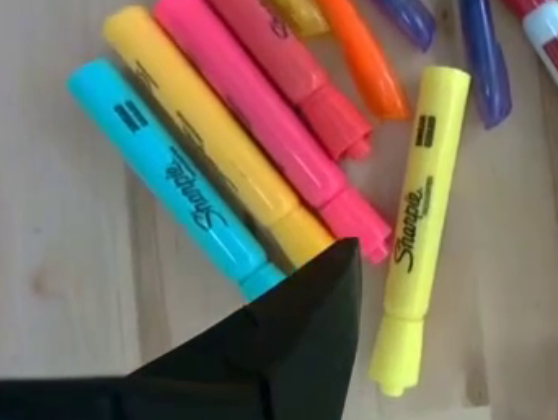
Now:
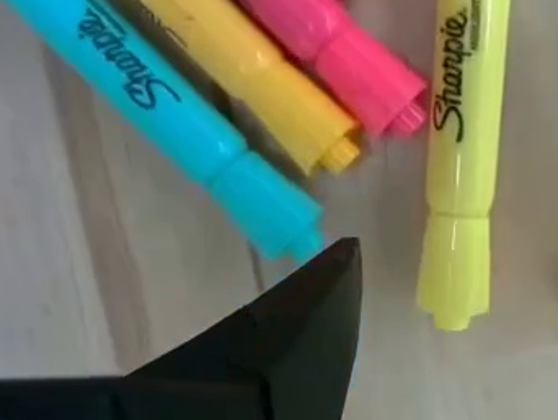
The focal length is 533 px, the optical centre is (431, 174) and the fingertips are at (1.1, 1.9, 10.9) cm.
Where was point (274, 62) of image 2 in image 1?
[295, 208]
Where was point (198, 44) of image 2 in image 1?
[245, 191]
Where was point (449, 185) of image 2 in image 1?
[399, 299]
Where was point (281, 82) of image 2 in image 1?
[298, 221]
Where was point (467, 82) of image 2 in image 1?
[418, 234]
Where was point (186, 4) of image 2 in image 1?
[242, 166]
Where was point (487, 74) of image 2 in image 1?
[431, 230]
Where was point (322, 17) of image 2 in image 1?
[330, 181]
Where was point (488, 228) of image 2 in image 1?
[421, 328]
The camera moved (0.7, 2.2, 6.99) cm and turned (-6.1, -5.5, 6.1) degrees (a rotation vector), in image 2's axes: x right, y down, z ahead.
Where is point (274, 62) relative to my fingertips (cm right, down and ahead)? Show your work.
In image 1: (295, 208)
Lens distortion: small
Without the rotation = (295, 208) rotated by (6.1, 5.5, -6.1) degrees = (350, 162)
Parallax in y = 162 - 62 = 100 px
Pixels from centre = 162 - 174 = -12 px
Depth = (focal length · move down - pixels from centre · move ahead) / parallax = (533 · 2.2 - (-12) · 6.99) / 100 = (1172.6 - (-83.88)) / 100 = 1256.48 / 100 = 12.6 cm
Right of the camera = (x - centre x) · depth / focal length = (274 - 431) · 12.6 / 533 = -3.7 cm
Down from the camera = (y - centre y) · depth / focal length = (62 - 174) · 12.6 / 533 = -2.6 cm
From the fingertips = (right, down, depth) - fingertips = (-3.7, -2.6, 12.6) - (1.1, 1.9, 10.9) = (-4.8, -4.5, 1.7) cm
Is that point where the fingertips would close? no
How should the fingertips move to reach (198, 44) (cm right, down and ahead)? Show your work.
In image 1: (245, 191)
Lens distortion: small
Without the rotation = (245, 191) rotated by (6.1, 5.5, -6.1) degrees = (300, 151)
Parallax in y = 151 - 44 = 107 px
Pixels from centre = 151 - 174 = -23 px
Depth = (focal length · move down - pixels from centre · move ahead) / parallax = (533 · 2.2 - (-23) · 6.99) / 107 = (1172.6 - (-160.77)) / 107 = 1333.37 / 107 = 12.5 cm
Right of the camera = (x - centre x) · depth / focal length = (198 - 431) · 12.5 / 533 = -5.5 cm
Down from the camera = (y - centre y) · depth / focal length = (44 - 174) · 12.5 / 533 = -3.0 cm
From the fingertips = (right, down, depth) - fingertips = (-5.5, -3.0, 12.5) - (1.1, 1.9, 10.9) = (-6.6, -4.9, 1.6) cm
Is that point where the fingertips would close? no
